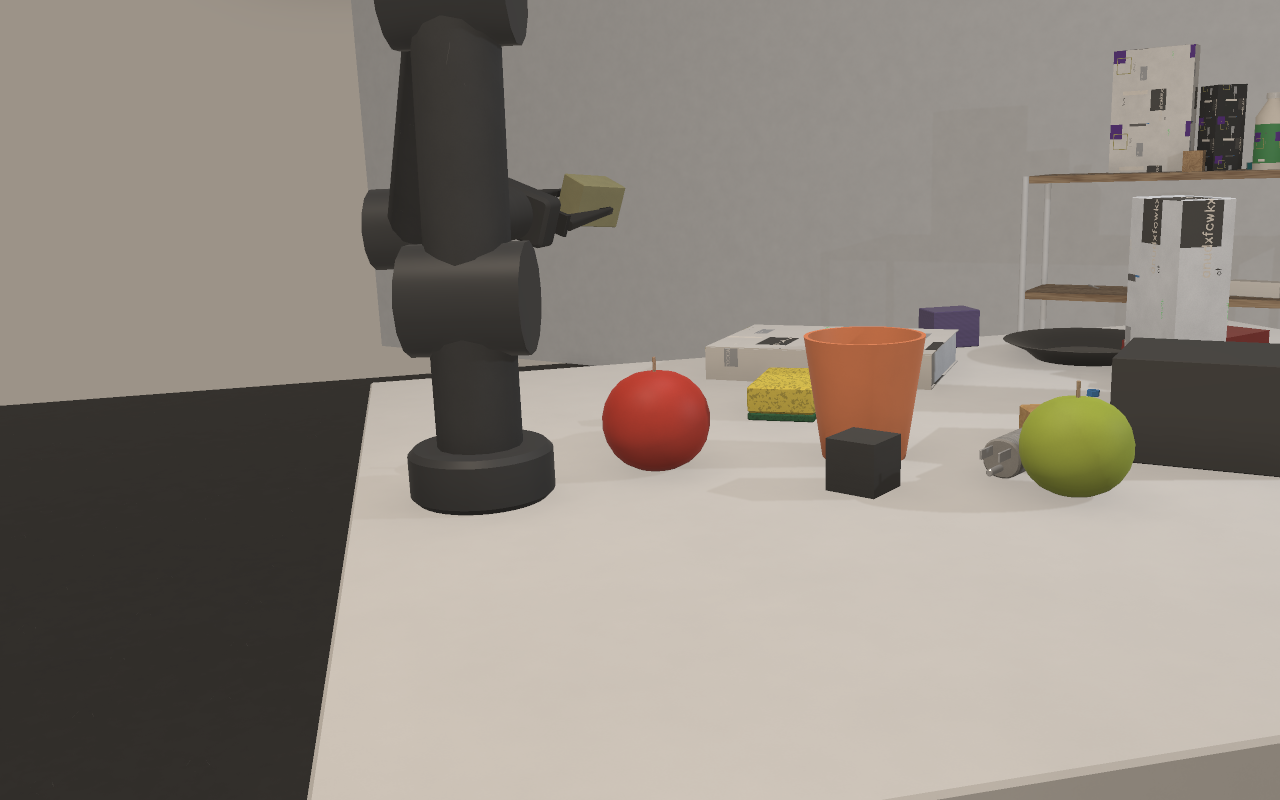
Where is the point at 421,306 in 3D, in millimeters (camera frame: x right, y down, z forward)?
(-134, -57, 670)

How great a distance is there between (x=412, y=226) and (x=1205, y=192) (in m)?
3.546

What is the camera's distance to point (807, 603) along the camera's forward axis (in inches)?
20.88

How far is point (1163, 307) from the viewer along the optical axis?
863 millimetres

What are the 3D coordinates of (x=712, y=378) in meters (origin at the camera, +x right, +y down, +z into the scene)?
(0.072, -0.021, 1.088)

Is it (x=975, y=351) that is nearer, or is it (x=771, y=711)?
(x=771, y=711)

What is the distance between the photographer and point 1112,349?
114.2 centimetres

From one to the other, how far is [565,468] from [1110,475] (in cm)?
36.0

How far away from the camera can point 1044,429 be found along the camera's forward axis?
25.90 inches

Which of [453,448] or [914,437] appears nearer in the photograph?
[453,448]

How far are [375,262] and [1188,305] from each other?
0.673 metres

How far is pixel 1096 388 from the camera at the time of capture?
3.211 ft

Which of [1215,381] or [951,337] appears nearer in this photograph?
[1215,381]

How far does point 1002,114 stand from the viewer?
406.1 cm

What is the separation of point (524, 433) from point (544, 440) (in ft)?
0.088

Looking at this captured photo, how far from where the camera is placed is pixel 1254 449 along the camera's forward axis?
27.66 inches

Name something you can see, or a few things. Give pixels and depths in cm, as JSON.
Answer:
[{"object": "box", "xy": [1179, 267], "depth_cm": 83.5}, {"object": "cup", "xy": [864, 378], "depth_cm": 74.0}]

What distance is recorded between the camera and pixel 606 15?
5.010m
